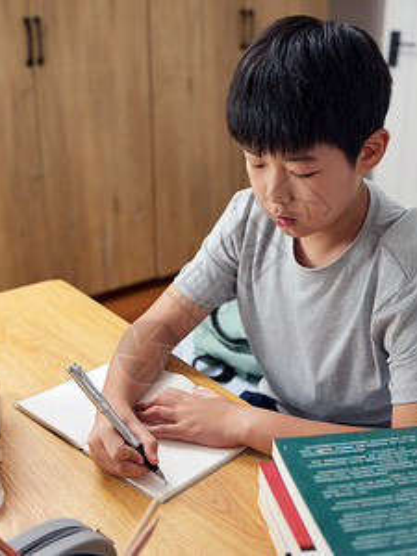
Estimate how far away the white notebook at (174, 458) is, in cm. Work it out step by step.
Edge pixels: (16, 404), (242, 451)
Real size ≈ 28.8 cm
Apparent size = √((242 - 16)² + (451 - 404)²) = 231 px
Focal length ≈ 660 px
Distance from the camera = focal length · real size / apparent size = 660 · 28.8 / 231 = 82.3 cm
